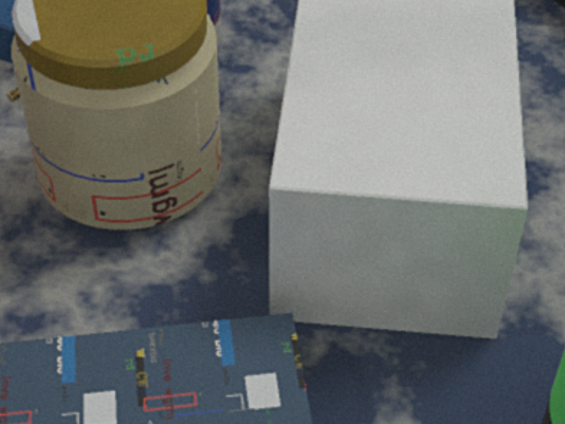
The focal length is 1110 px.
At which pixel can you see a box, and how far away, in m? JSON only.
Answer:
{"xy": [398, 147], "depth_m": 0.415}

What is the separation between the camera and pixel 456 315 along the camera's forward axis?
0.442m

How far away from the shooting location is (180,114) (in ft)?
1.473

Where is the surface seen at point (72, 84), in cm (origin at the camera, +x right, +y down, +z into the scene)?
(-8.1, -4.9, 43.0)

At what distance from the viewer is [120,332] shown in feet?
1.392

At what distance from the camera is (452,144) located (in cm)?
41.6

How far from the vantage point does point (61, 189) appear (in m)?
0.476

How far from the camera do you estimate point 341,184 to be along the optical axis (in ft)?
1.317

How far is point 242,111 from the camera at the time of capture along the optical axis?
545mm

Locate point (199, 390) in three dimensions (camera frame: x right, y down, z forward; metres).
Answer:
(-0.030, 0.065, 0.407)

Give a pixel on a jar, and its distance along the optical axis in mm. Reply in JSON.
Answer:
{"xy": [118, 88], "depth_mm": 430}

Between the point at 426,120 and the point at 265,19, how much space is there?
0.194m

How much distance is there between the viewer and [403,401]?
43.1cm
